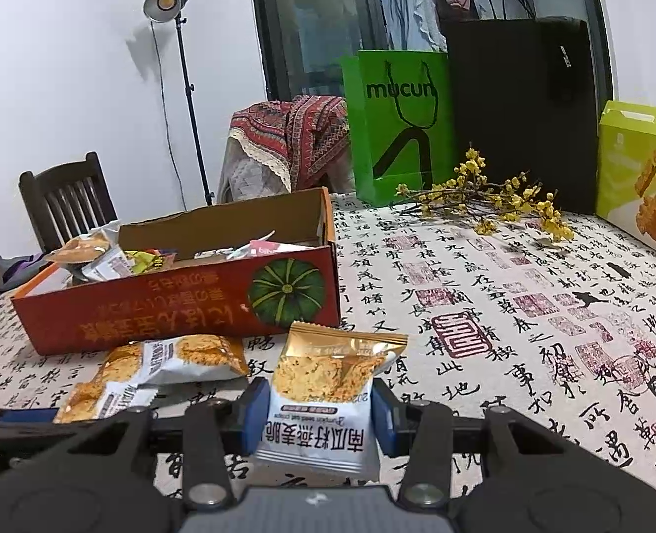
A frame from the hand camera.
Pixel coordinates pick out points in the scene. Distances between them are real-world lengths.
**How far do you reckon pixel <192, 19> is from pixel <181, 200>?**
0.99 metres

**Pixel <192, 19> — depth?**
1.49 metres

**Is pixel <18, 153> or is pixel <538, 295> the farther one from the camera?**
pixel <18, 153>

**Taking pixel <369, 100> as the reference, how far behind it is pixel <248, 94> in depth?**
1.23 metres

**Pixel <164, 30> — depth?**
1.45 metres

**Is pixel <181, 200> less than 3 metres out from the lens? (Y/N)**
Y

